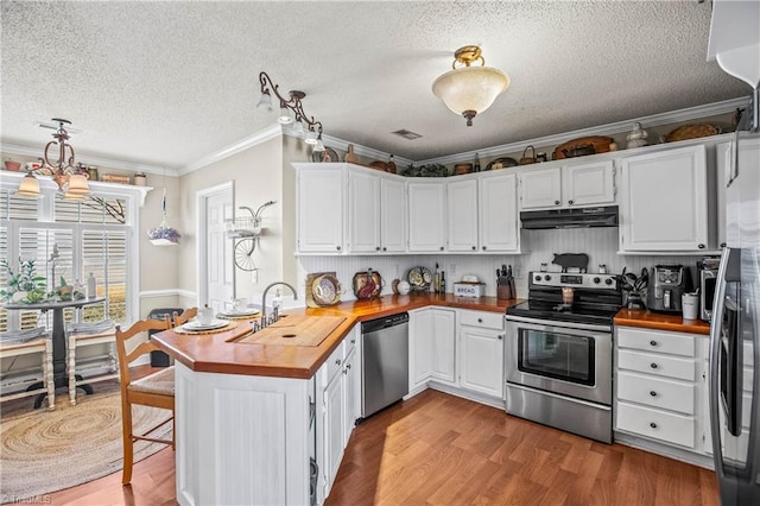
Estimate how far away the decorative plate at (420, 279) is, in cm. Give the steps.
Opposite edges: (406, 278), (432, 278)
True span ≈ 31.5 cm
Span in pixels = 432 − 406 = 26 px
Focal length ≈ 370 px
Distance = focal length × true span ÷ span in pixels = 370 × 31.5 ÷ 26 = 448.3 cm
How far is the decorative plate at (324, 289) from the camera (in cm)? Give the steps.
Opposite edges: (325, 273), (324, 306)
True span ≈ 30.7 cm
Span in pixels = √((325 − 324)² + (306 − 273)²) = 33 px
Distance = focal length × true span ÷ span in pixels = 370 × 30.7 ÷ 33 = 344.2 cm
